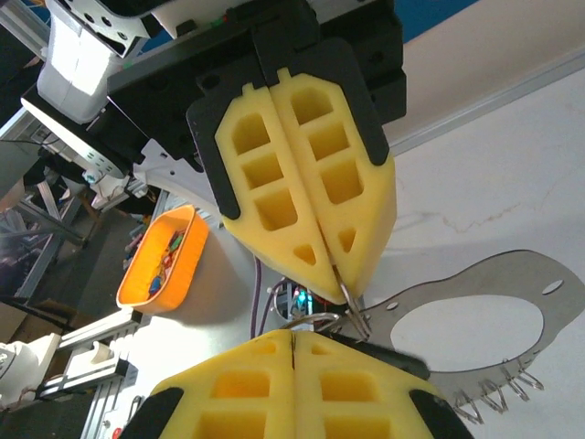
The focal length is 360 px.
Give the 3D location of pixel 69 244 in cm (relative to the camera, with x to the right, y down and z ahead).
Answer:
(-227.2, 25.8, 365.1)

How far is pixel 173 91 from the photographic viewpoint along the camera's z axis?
12.0cm

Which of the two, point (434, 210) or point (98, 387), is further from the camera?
point (98, 387)

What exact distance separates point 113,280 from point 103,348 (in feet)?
7.217

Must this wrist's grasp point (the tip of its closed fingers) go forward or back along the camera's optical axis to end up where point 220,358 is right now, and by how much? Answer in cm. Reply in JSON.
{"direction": "back", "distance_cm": 1.9}

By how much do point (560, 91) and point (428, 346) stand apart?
0.429 meters

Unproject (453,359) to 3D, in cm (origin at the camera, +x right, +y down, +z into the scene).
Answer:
(18.3, 15.7, 40.0)

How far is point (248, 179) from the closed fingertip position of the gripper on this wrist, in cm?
4.8

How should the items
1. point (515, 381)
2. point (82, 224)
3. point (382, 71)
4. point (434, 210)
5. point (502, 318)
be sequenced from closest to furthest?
point (382, 71)
point (515, 381)
point (502, 318)
point (434, 210)
point (82, 224)

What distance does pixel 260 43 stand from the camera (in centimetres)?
10.6

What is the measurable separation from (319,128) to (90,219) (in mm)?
4127

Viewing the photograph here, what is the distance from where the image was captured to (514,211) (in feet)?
1.514

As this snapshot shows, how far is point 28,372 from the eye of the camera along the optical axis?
2.652 ft

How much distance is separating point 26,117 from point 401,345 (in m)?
0.802

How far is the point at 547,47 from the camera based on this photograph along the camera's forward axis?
0.612m

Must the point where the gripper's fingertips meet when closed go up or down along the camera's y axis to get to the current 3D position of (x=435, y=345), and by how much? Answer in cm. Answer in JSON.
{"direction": "down", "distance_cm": 11.4}

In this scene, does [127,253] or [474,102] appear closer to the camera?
[474,102]

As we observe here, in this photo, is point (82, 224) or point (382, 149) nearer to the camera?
point (382, 149)

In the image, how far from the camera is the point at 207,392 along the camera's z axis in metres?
0.063

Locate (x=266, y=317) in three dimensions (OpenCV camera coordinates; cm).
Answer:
(-4.0, 16.1, 58.8)

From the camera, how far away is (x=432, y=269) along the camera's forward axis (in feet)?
1.565

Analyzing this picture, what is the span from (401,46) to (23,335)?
8.963ft

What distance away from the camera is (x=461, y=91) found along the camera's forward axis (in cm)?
66.9

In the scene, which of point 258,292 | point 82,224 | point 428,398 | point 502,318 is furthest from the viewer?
point 82,224

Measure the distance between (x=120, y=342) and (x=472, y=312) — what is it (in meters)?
0.705

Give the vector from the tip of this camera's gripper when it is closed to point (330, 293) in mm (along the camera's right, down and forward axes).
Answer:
(9, -14, 2)

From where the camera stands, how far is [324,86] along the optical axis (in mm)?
100
